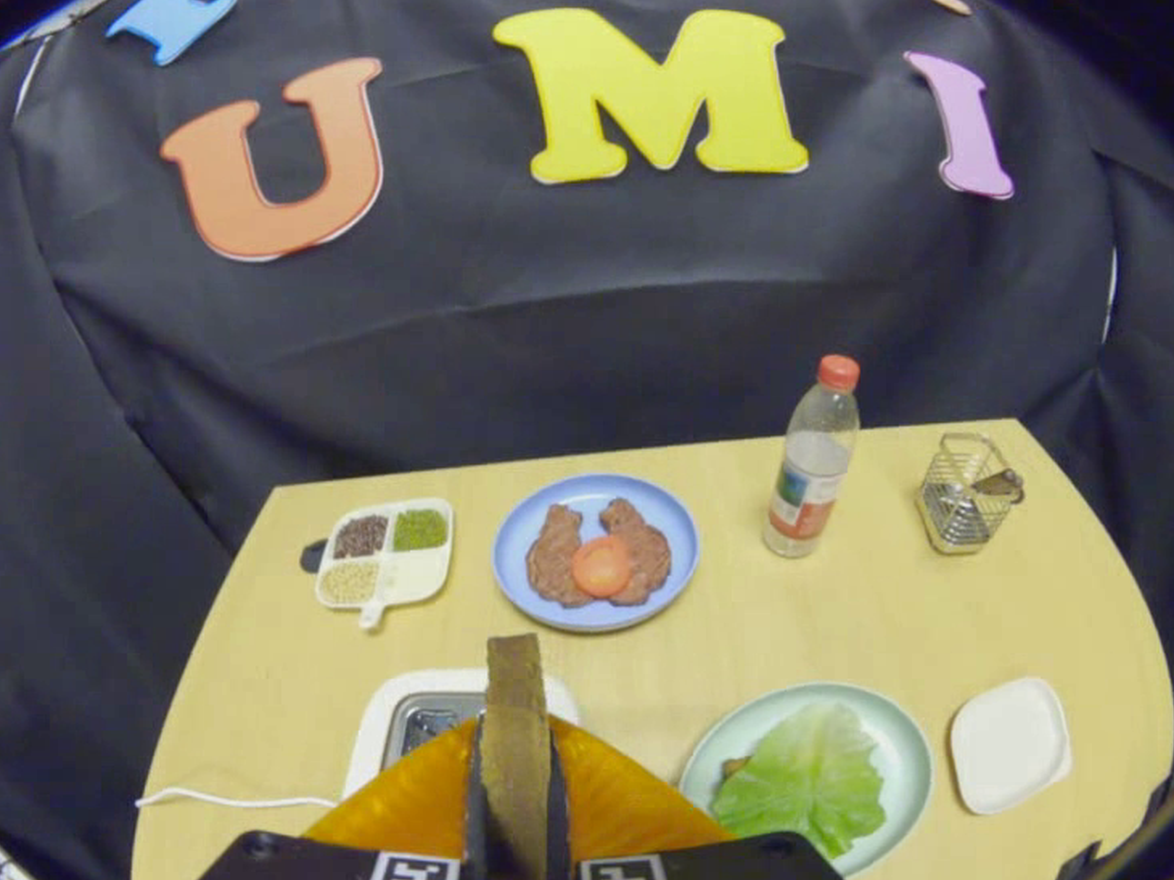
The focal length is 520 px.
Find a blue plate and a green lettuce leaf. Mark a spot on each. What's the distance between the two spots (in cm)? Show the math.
Blue plate: at (581, 491), depth ≈ 57.8 cm
Green lettuce leaf: at (803, 789), depth ≈ 27.8 cm
Difference across the image ≈ 28.9 cm
Depth difference = 57.8 - 27.8 = 30.0 cm
Distance = √(difference across the image² + depth difference²) = √(28.9² + 30.0²) = 41.7 cm
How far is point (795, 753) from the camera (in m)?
0.305
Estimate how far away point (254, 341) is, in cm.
62.4
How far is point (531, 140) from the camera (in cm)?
47.4
